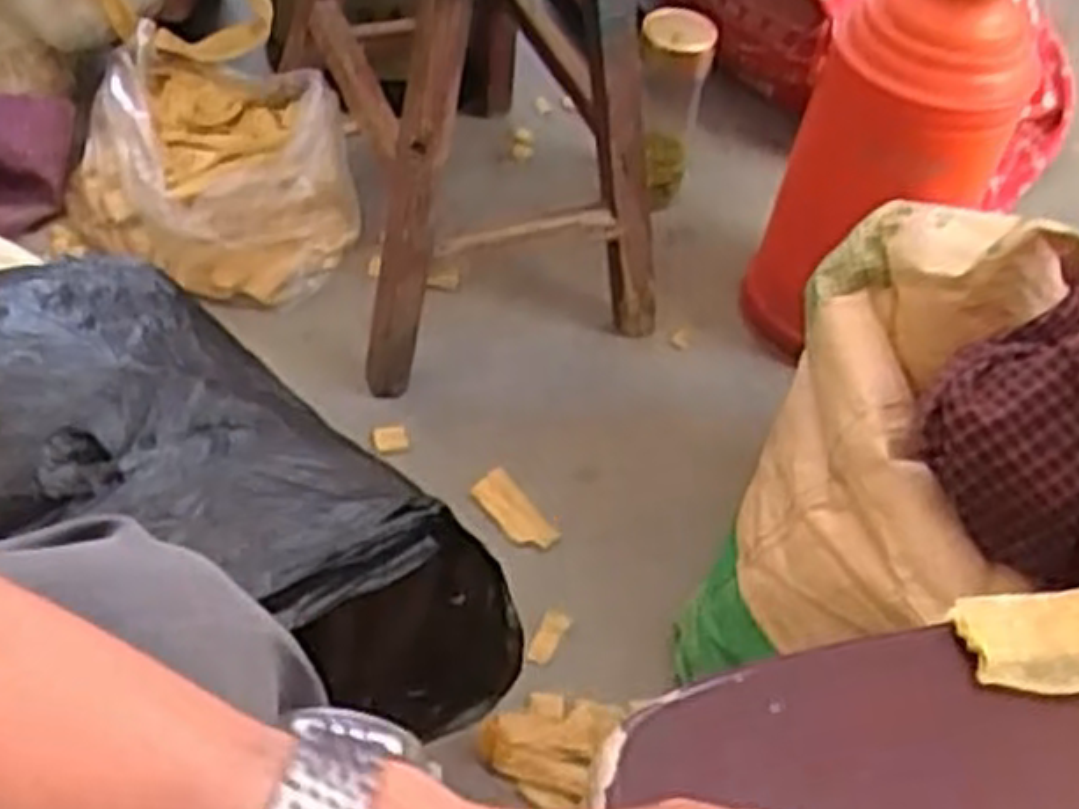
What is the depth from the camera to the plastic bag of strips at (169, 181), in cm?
118.5
